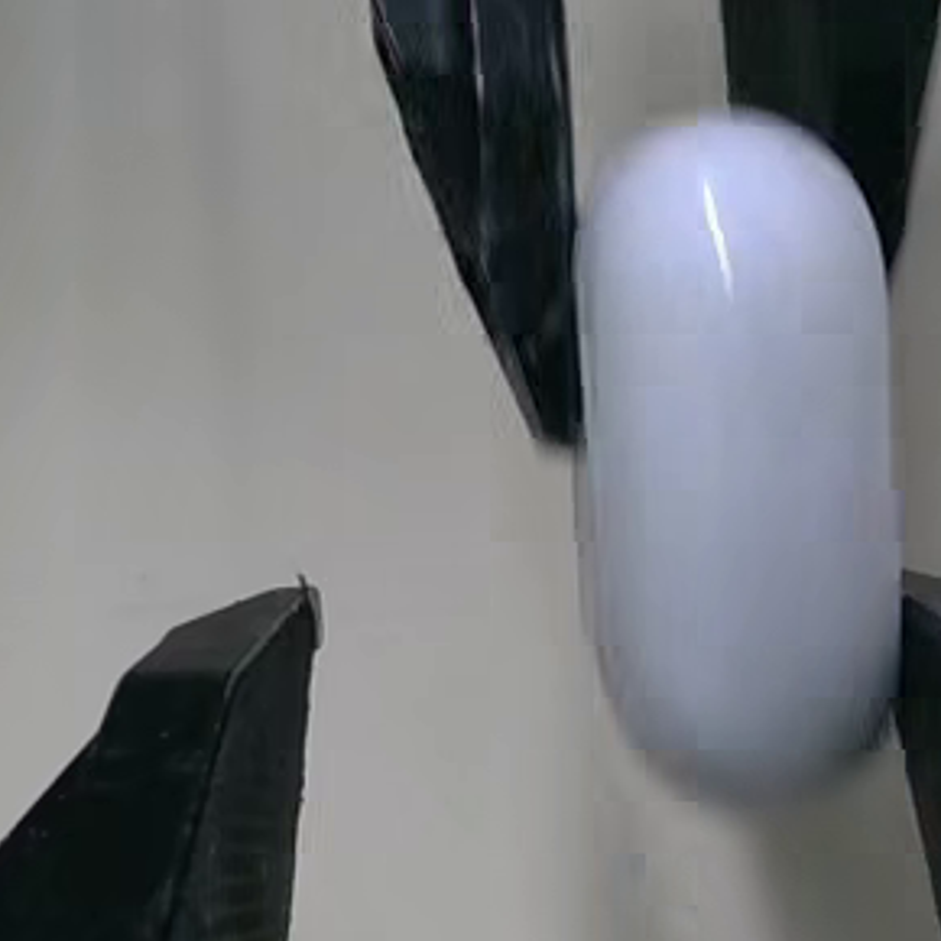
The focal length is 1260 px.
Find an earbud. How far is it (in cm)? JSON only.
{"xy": [738, 514], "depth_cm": 8.6}
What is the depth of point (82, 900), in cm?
6.3
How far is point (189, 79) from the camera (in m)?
0.274
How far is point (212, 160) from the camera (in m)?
0.265
